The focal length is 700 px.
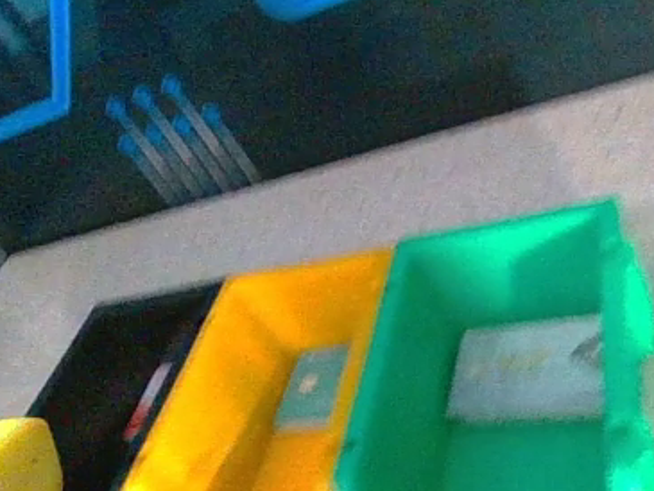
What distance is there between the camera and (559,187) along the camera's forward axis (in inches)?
18.36

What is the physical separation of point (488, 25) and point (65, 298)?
49.6 cm

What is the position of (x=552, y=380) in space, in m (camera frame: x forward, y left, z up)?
(0.346, -0.113, -0.067)

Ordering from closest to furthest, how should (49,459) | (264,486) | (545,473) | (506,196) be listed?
(49,459), (545,473), (264,486), (506,196)

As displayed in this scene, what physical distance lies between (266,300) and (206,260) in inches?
8.53

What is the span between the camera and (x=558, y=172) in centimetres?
47.6

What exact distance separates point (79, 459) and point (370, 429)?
9.50 inches

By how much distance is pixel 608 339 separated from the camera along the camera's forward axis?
271 mm

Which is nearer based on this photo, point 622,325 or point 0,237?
point 622,325

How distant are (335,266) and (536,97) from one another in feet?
0.83

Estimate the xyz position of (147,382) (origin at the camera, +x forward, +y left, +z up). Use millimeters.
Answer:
(522, 126, -97)

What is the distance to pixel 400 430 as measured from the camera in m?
0.33

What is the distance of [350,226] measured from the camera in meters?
0.56

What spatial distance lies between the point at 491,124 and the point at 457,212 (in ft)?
0.33

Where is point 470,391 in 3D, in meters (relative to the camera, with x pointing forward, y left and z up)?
(0.368, -0.076, -0.076)

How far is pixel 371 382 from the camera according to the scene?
0.32 m

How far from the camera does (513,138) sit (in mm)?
533

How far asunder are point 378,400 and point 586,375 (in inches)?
4.15

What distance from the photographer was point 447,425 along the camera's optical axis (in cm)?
36.4

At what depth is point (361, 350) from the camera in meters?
0.34

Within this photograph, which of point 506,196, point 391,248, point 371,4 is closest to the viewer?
point 391,248

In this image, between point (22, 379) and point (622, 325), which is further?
point (22, 379)

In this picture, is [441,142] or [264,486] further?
[441,142]
